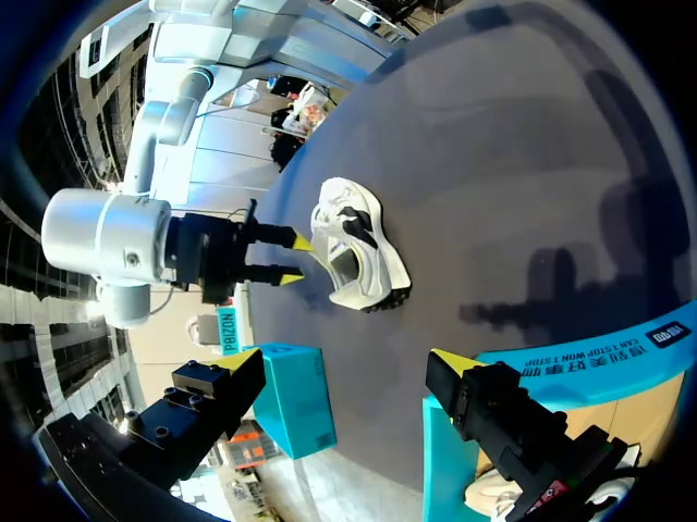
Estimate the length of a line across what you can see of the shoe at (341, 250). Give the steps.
True size ≈ 12.1 cm
Edges: (317, 260), (384, 234)
Size in pixels = √((384 − 317)² + (260 − 234)²) = 72 px
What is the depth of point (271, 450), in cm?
316.1
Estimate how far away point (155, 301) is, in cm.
167.4
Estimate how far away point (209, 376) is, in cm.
6.4
